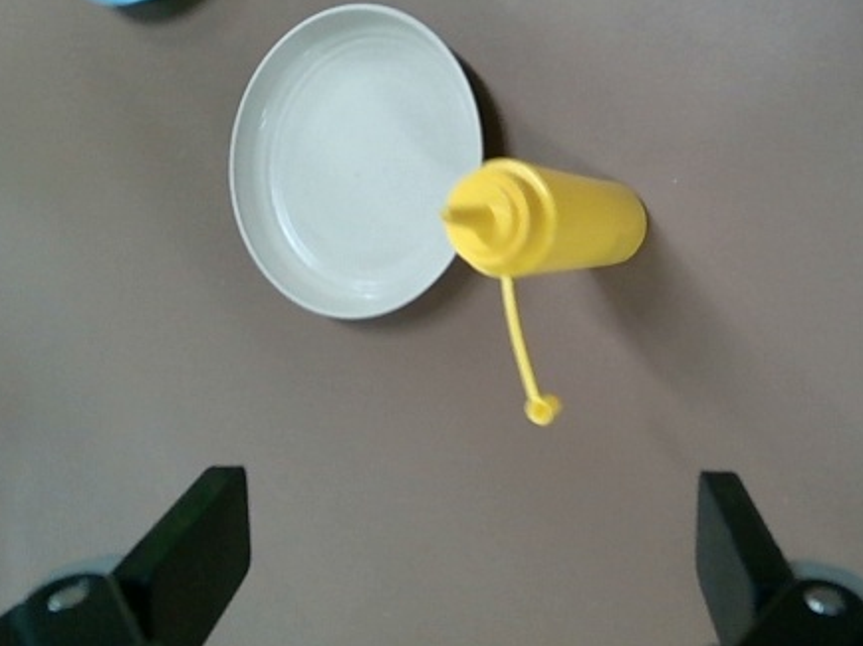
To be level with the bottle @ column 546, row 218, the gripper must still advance 0.147 m.
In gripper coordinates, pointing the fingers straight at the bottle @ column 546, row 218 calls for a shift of 0.018 m to the right and 0.039 m up.
